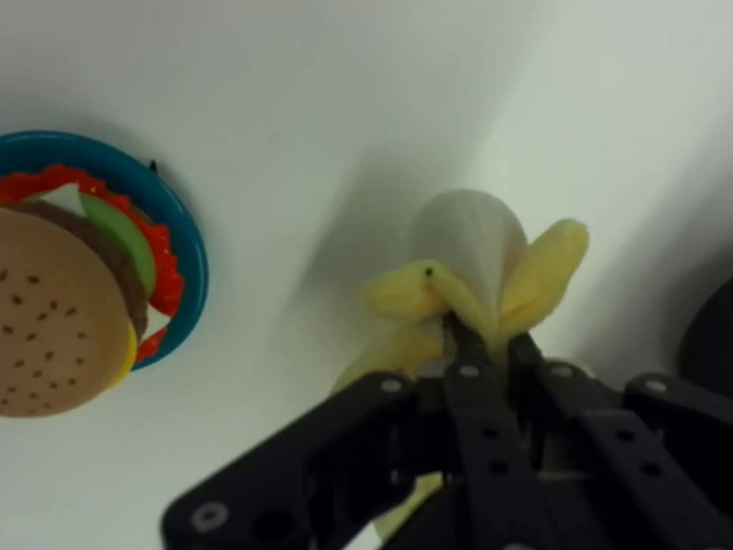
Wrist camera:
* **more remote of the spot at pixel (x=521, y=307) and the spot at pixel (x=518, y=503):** spot at pixel (x=521, y=307)
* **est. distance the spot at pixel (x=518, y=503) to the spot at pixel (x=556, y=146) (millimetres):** 165
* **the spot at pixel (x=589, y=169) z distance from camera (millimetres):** 218
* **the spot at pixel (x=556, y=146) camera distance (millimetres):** 213
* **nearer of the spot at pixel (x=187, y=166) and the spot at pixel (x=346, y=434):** spot at pixel (x=346, y=434)
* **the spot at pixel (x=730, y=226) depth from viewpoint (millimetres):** 231
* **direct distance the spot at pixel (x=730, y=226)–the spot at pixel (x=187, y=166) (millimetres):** 220
